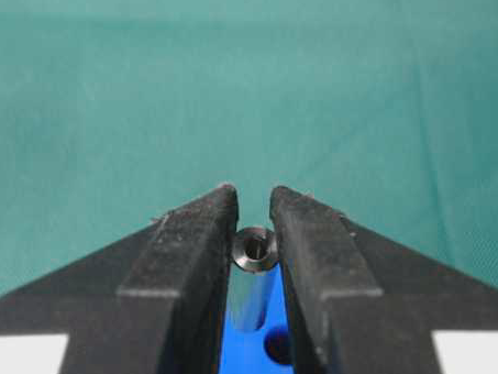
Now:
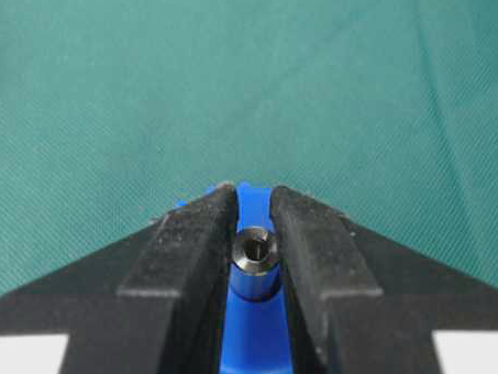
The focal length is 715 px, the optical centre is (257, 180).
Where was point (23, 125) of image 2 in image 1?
[91, 207]
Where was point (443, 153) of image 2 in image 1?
[441, 238]
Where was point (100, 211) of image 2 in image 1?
hidden
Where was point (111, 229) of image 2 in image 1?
hidden
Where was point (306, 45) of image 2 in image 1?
[326, 143]
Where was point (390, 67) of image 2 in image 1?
[398, 164]
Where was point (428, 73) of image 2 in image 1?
[430, 169]
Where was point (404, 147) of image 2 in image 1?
[408, 233]
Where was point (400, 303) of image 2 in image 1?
on the gripper
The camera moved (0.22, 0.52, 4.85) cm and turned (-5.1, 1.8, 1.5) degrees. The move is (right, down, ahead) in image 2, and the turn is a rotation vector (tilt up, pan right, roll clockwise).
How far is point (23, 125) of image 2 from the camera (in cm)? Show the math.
Match in image 1: (91, 207)
Lens distortion: small
Without the rotation = (91, 207) rotated by (5.1, -1.8, -1.5) degrees = (67, 148)
Disparity in x = 67 - 23 = 44 px
Pixels from centre = 67 - 257 = -190 px
Depth = (focal length * move right - pixels from centre * move ahead) / disparity = (715 * 0.22 - (-190) * 4.85) / 44 = (157.3 - (-921.5)) / 44 = 1078.8 / 44 = 24.5 cm
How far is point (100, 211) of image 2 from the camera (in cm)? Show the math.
Match in image 1: hidden, so can't triangulate
Estimated depth: about 23.1 cm
